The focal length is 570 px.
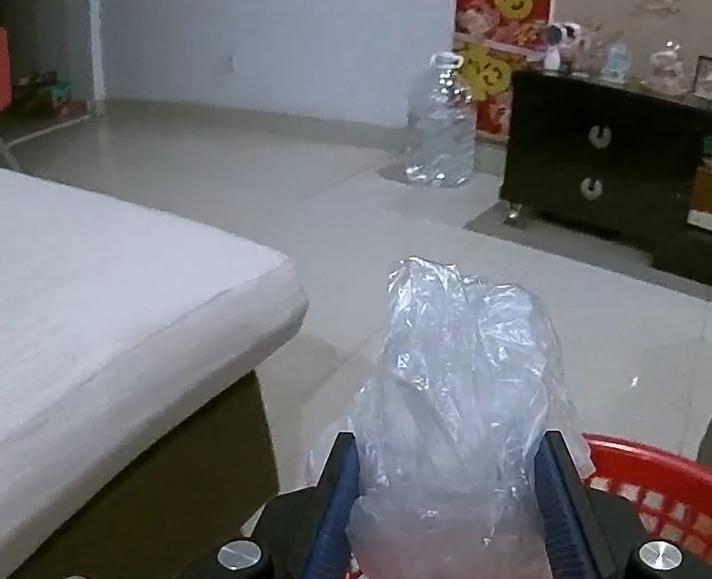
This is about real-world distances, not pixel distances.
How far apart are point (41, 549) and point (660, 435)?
0.893 m

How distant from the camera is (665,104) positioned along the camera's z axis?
1.156m

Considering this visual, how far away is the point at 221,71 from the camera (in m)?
2.558

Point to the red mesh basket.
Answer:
(711,519)

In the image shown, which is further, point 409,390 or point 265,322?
point 265,322

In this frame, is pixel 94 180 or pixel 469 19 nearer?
pixel 469 19

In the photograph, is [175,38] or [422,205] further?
[175,38]

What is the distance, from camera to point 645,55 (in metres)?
1.241

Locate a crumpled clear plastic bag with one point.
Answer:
(459,428)

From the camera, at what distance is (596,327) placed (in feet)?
3.658

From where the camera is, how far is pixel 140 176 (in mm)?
2047

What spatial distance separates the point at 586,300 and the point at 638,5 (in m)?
1.001

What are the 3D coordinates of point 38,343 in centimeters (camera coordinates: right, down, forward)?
(-22.0, 3.4, 34.6)

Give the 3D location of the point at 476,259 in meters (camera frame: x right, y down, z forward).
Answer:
(0.297, -0.074, 1.379)

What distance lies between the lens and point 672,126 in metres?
1.172

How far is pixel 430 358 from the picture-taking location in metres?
0.123

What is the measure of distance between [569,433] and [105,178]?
7.440 feet

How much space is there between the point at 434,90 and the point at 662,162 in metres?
0.787

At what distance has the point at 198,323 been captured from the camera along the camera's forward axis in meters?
0.395
